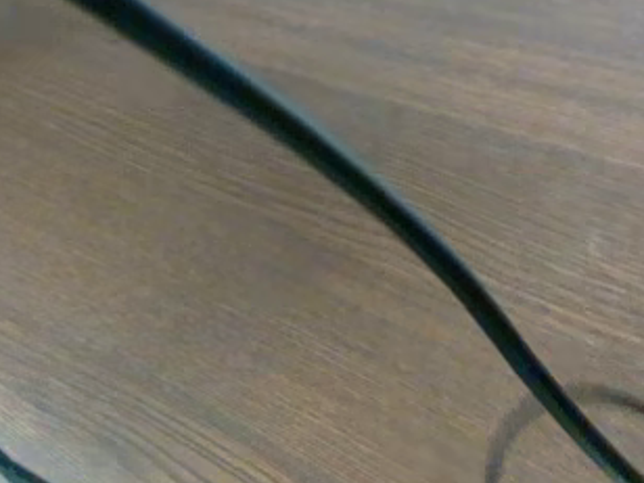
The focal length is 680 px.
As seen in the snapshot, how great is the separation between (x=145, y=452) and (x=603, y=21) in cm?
37.1

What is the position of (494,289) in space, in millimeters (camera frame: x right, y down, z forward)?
(89, 26, 368)

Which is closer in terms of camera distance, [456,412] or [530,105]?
[456,412]

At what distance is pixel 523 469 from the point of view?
321 millimetres

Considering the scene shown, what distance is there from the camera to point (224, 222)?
42.6cm

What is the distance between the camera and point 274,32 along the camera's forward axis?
49.5 cm

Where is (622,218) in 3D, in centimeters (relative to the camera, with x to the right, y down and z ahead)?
(15.4, -1.1, 37.2)

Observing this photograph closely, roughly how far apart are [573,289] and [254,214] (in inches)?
7.33

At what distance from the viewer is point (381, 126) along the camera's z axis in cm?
43.4

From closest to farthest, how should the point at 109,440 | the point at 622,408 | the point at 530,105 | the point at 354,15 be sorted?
the point at 622,408 < the point at 109,440 < the point at 530,105 < the point at 354,15

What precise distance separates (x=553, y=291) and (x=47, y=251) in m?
0.317

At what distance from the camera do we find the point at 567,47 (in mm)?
433

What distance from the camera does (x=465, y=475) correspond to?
0.325 meters

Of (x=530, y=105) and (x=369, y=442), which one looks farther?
(x=530, y=105)

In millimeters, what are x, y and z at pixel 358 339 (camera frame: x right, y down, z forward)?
(19, 53, 369)

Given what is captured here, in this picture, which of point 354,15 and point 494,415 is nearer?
point 494,415

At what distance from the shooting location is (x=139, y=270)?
1.384ft

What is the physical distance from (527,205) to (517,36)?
12.3cm

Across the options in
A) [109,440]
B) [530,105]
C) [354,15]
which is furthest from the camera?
[354,15]

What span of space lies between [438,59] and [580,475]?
26.3 cm

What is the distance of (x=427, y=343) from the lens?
0.360 metres

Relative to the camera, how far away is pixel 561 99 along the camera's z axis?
0.416 m

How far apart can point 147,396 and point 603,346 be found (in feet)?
0.791
